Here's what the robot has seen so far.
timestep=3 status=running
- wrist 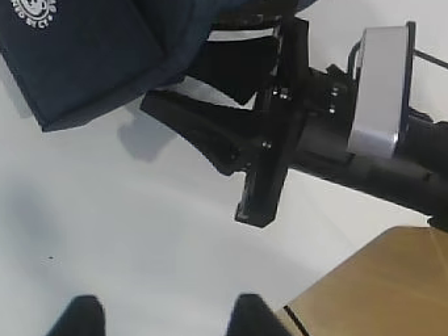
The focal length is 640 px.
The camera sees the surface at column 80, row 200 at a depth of 429 mm.
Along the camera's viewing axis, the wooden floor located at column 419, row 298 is 1465 mm out.
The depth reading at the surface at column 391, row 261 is 1428 mm.
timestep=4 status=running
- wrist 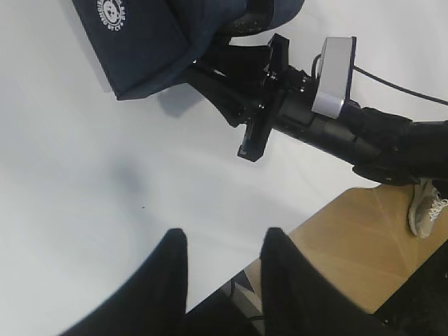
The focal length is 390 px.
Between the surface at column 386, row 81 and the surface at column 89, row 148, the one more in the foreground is the surface at column 89, row 148.
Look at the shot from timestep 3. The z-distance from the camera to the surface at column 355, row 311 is 1358 mm.
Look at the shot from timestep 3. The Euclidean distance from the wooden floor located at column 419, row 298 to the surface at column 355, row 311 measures 190 mm.
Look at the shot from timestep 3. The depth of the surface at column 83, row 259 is 426 mm.
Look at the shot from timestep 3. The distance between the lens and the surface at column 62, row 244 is 419 mm.
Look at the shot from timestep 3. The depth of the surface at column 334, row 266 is 551 mm.
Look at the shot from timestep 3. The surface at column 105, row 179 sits 442 mm from the camera.
